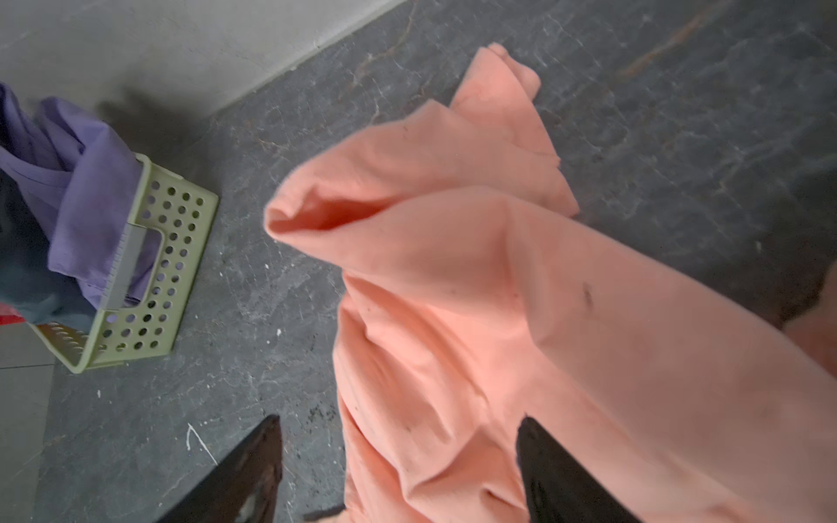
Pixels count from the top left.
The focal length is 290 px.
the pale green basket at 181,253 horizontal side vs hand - left
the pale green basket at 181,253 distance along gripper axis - 25.7 centimetres
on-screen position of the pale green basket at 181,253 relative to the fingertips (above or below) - above
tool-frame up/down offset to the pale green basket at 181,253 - down: 6.0 centimetres
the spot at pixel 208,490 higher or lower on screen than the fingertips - lower
